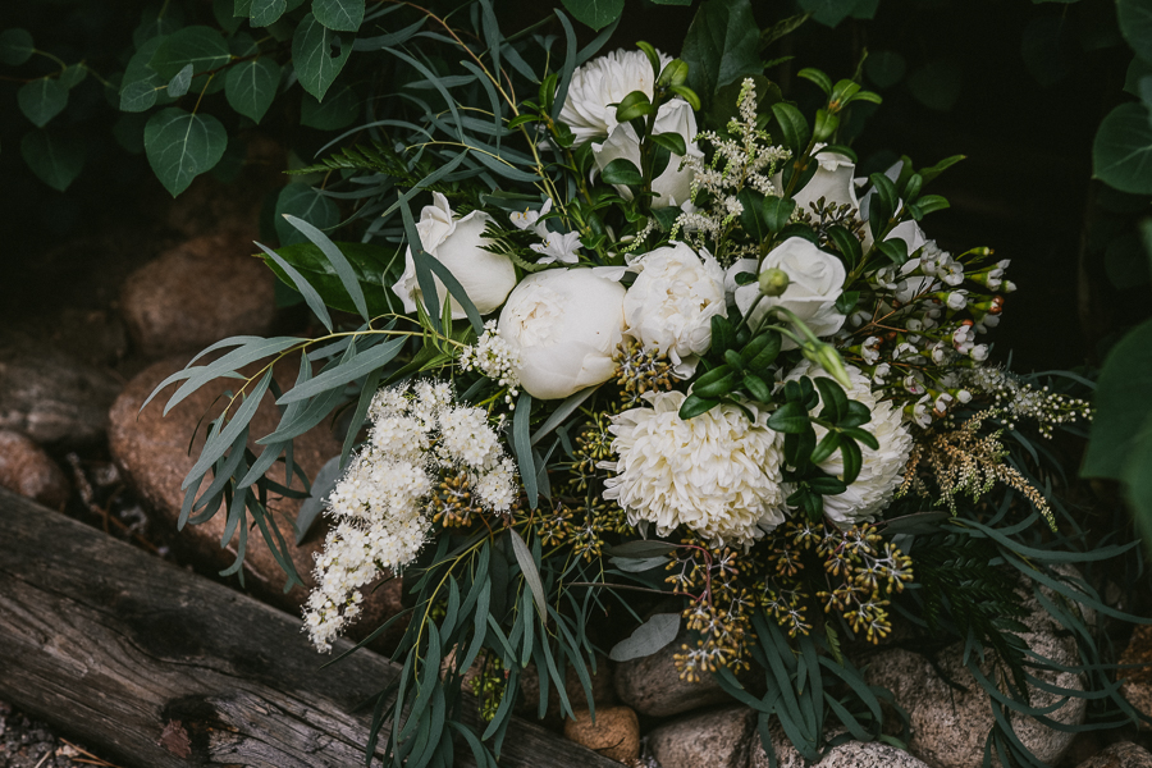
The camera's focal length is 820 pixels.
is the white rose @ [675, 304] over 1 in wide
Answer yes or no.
yes
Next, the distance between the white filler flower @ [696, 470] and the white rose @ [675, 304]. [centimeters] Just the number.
8.7
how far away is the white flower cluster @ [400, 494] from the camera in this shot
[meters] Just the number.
0.448
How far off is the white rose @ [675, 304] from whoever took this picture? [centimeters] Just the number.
42.6
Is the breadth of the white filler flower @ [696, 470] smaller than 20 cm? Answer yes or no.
yes
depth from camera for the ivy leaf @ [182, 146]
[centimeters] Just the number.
57.9
